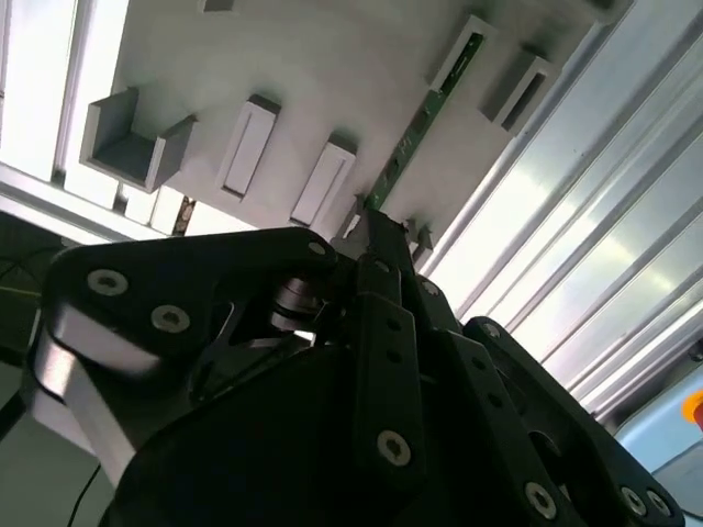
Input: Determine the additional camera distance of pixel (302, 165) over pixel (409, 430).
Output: 18.3cm.
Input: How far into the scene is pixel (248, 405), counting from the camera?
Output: 7.0cm.
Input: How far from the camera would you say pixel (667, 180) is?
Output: 25.5cm.
